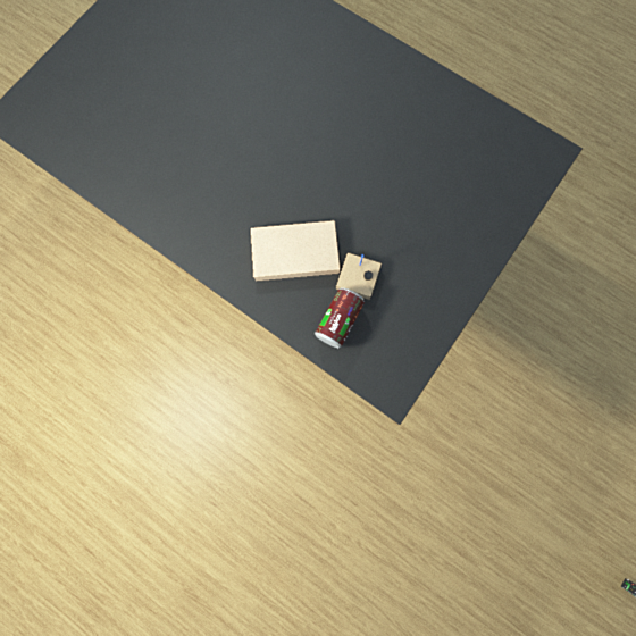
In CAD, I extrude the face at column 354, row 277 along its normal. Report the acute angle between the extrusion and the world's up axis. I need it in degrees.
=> 0
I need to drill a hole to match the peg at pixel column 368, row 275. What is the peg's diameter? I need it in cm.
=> 2
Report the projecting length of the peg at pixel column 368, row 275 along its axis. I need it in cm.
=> 1
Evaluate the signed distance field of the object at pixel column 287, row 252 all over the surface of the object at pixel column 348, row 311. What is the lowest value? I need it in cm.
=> 5
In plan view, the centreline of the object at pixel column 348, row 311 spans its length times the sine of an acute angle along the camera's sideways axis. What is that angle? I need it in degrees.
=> 28
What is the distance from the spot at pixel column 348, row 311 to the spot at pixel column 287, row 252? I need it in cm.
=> 20
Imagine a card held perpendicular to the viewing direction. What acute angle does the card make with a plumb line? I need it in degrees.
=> 78
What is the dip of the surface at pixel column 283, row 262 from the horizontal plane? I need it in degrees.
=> 0
